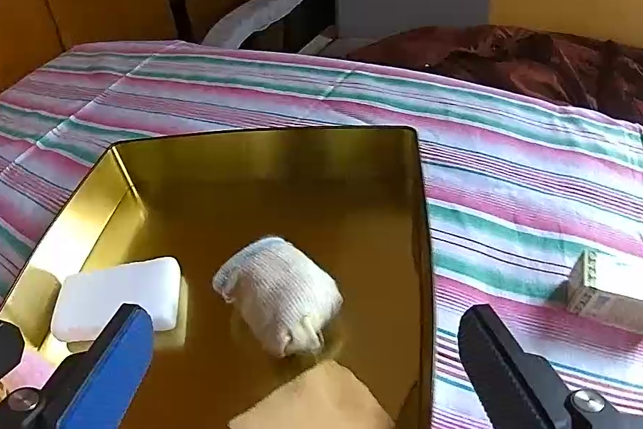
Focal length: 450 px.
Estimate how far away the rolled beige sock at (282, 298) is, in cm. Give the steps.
Actual size: about 5.7 cm
Opposite edges: (248, 328), (320, 267)
Size in the image = sqrt((320 - 248)^2 + (328 - 267)^2) = 94 px
Distance = focal length * actual size / size in the image = 450 * 5.7 / 94 = 27.3 cm
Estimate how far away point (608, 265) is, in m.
0.233
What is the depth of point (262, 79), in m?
0.541
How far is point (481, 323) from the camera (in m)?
0.101
